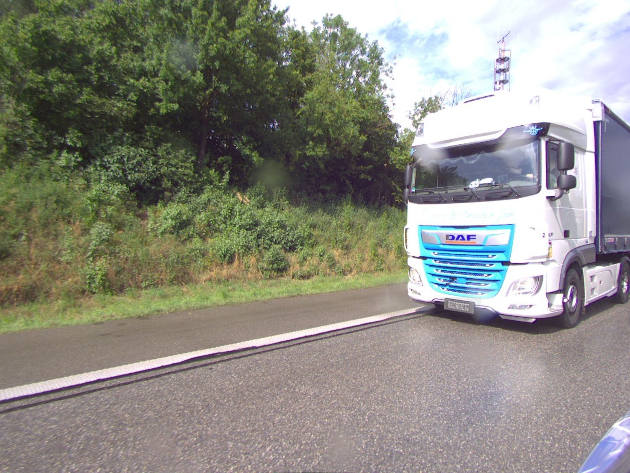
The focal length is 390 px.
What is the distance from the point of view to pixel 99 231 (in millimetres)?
10684

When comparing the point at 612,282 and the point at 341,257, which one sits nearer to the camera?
the point at 612,282

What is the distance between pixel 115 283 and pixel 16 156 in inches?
251

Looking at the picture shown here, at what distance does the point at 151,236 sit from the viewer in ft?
39.3

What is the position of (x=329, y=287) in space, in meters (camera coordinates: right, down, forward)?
(0.41, 1.41, 11.26)

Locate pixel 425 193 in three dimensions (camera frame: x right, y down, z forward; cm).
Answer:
(205, -76, 728)

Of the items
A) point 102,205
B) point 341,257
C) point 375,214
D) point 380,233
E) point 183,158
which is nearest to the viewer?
point 102,205

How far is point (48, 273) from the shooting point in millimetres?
9215

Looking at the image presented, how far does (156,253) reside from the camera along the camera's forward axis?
444 inches

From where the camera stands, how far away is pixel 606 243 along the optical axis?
7.64m

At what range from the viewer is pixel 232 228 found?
1406 centimetres

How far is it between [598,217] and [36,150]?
50.3 ft

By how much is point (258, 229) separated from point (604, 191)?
32.8 feet

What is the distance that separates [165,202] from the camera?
46.4ft

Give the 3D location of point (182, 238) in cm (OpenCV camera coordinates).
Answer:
(-425, 5, 1252)

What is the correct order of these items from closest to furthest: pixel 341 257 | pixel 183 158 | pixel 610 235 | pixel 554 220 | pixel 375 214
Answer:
pixel 554 220 < pixel 610 235 < pixel 183 158 < pixel 341 257 < pixel 375 214

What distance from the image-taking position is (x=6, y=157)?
12.2m

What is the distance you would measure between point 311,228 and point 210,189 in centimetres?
421

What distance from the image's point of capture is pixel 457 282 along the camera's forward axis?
265 inches

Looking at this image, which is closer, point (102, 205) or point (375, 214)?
point (102, 205)

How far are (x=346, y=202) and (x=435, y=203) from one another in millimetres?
13136

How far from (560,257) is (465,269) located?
1625 millimetres

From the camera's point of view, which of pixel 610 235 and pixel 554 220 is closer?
pixel 554 220
